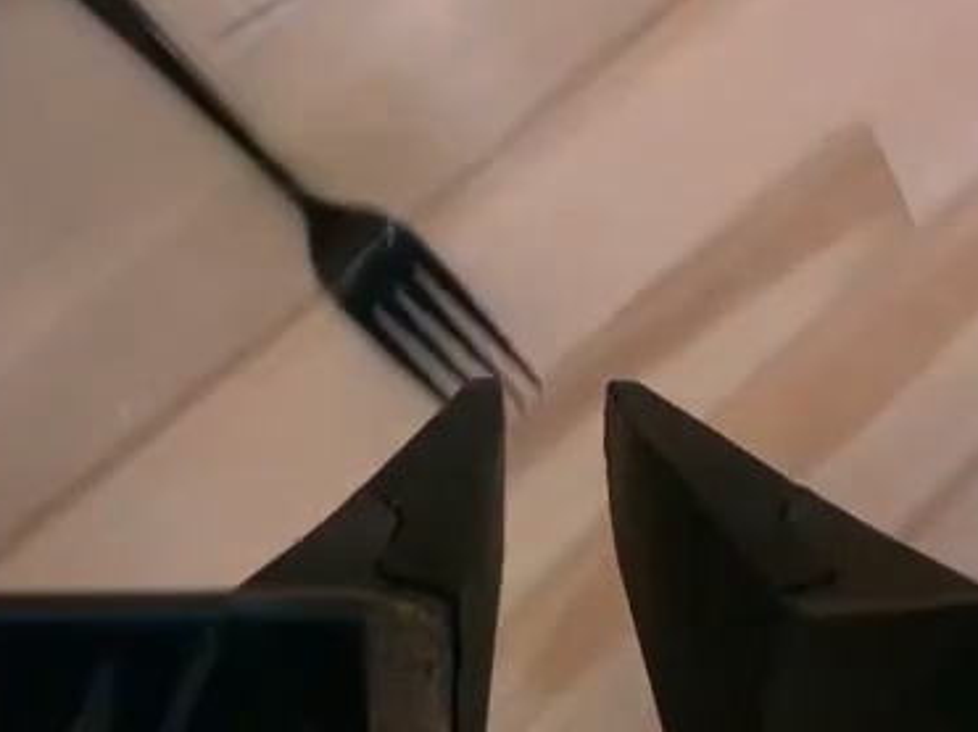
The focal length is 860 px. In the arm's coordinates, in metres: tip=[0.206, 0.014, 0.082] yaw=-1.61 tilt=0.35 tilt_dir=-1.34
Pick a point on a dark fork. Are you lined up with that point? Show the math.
Dark fork: at (357, 254)
Going straight down, the gripper lands at: (394, 254)
Gap right in the image ~ -0.009 m
Gap up in the image ~ 0.001 m
Image right, in the arm's axes = (cos(yaw), sin(yaw)) = (cos(-1.61), sin(-1.61)) = (-0.039, -0.999)
Image up, in the arm's axes = (-sin(yaw), cos(yaw)) = (0.999, -0.039)
Move = gap right * image right + gap up * image up = -0.009 * (-0.039, -0.999) + 0.001 * (0.999, -0.039) = (0.001, 0.009) m
New position = tip + move = (0.206, 0.014) + (0.001, 0.009) = (0.207, 0.023) m
Distance to move = sqrt(0.001**2 + 0.009**2) = 0.009 m
Lined up (within 0.02 m)? 0.009 < 0.02, so yes
